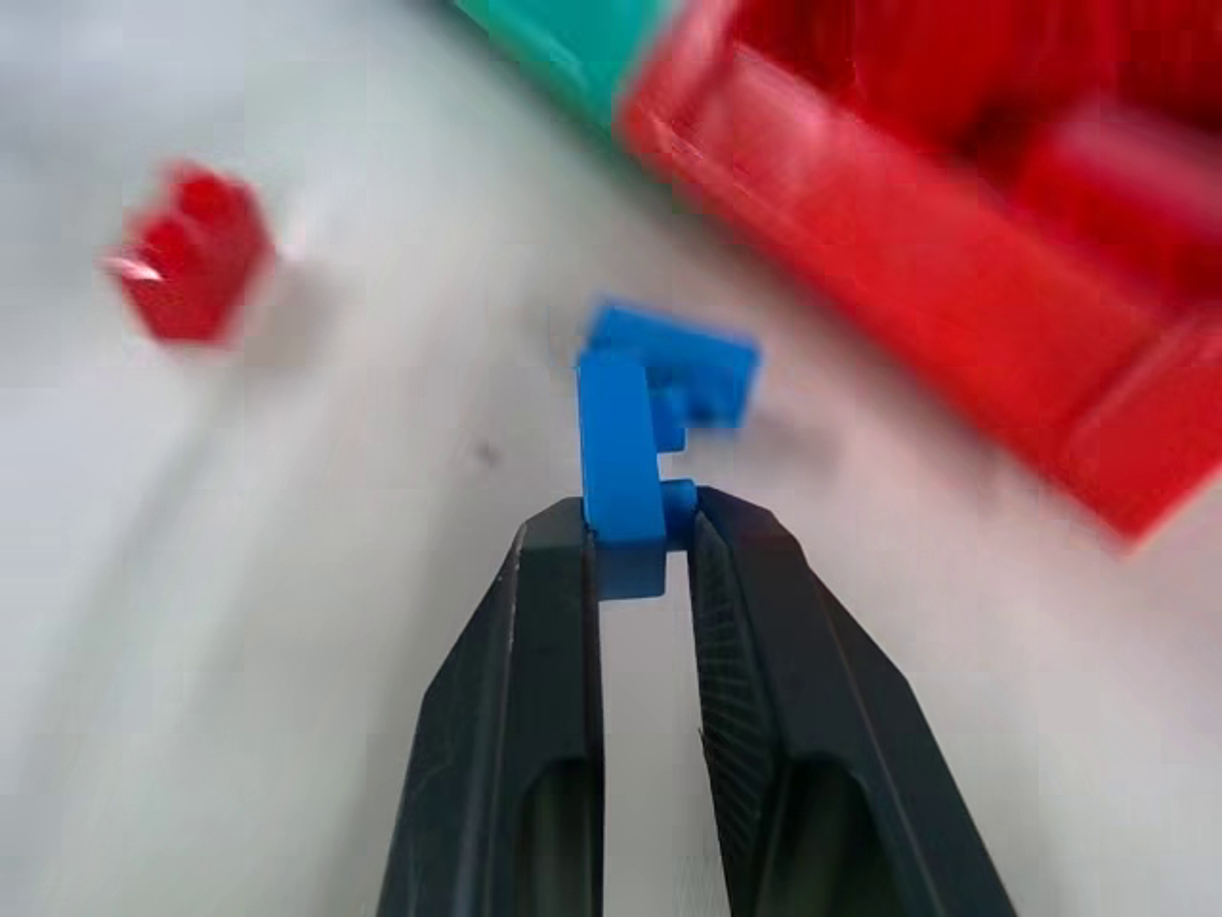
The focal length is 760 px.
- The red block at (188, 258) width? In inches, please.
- About 1.0 in, judging by the image.
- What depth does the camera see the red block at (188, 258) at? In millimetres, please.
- Looks like 146 mm.
